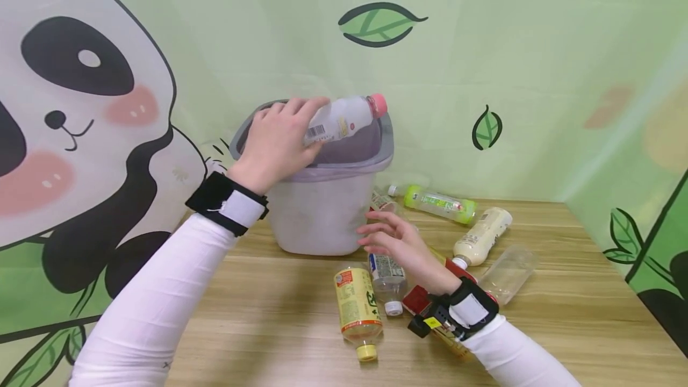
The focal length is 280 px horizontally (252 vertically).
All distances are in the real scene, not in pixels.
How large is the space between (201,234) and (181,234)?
0.79 inches

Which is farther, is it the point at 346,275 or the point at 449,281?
the point at 346,275

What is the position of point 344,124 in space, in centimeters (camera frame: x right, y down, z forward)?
(-0.6, -11.2, 40.6)

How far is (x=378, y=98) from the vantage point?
426 millimetres

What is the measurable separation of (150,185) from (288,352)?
440mm

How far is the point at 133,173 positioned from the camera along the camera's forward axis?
52.5 centimetres

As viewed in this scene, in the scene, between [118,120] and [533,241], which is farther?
[533,241]

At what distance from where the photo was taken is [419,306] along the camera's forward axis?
0.480 metres

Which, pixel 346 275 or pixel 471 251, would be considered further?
pixel 471 251

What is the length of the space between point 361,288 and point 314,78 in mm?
438

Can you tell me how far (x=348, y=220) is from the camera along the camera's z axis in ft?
1.640

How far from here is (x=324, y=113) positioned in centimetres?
39.9

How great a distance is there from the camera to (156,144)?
0.566 m

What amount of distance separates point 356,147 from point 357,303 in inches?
14.73

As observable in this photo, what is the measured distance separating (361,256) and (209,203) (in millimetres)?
401

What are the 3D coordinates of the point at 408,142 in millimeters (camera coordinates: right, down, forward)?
(139, -130, 642)

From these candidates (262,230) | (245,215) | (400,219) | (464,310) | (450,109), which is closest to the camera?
(245,215)

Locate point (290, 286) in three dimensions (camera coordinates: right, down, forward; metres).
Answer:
(-0.116, 0.206, 0.557)

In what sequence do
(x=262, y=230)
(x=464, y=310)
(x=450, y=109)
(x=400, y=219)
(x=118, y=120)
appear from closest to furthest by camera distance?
1. (x=464, y=310)
2. (x=400, y=219)
3. (x=118, y=120)
4. (x=450, y=109)
5. (x=262, y=230)

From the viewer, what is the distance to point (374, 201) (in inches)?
26.89

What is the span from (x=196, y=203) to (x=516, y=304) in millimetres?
587

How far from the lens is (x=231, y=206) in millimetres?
290

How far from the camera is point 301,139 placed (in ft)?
1.130
